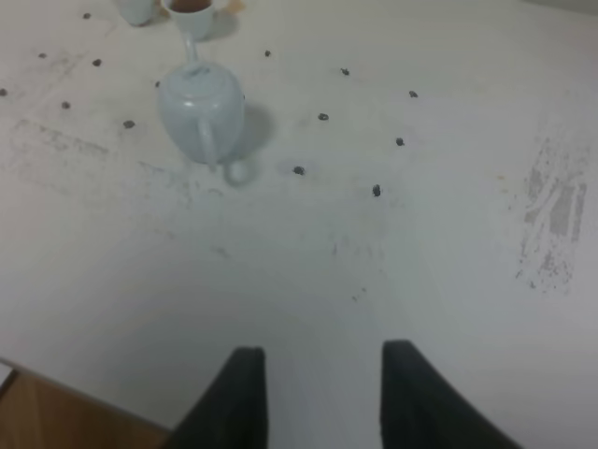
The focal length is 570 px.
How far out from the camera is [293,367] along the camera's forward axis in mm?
374

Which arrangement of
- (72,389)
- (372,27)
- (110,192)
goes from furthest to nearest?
(372,27) > (110,192) > (72,389)

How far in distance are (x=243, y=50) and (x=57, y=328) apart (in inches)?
12.60

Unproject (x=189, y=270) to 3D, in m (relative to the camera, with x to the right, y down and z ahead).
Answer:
(-0.082, 0.033, 0.417)

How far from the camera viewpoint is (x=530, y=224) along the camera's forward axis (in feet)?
1.453

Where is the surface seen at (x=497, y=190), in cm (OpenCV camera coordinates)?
(15.9, -2.8, 46.2)

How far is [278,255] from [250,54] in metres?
0.237

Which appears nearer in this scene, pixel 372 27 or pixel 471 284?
pixel 471 284

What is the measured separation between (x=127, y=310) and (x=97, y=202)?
10.3cm

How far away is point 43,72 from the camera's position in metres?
0.544

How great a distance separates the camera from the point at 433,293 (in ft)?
1.333

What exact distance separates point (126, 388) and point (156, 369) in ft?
0.070

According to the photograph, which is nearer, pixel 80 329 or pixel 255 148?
pixel 80 329

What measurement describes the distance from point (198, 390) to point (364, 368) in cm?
10.8

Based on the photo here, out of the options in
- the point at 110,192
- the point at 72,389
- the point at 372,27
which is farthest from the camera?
the point at 372,27

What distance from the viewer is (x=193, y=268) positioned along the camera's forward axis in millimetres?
418

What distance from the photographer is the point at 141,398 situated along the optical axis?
0.362 m

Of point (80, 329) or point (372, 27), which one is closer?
point (80, 329)

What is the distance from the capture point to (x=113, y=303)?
0.401 meters

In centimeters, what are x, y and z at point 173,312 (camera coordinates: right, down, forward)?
(-8.9, 6.1, 39.7)

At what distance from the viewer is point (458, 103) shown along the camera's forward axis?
0.523 meters

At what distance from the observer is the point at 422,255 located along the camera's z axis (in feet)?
1.393
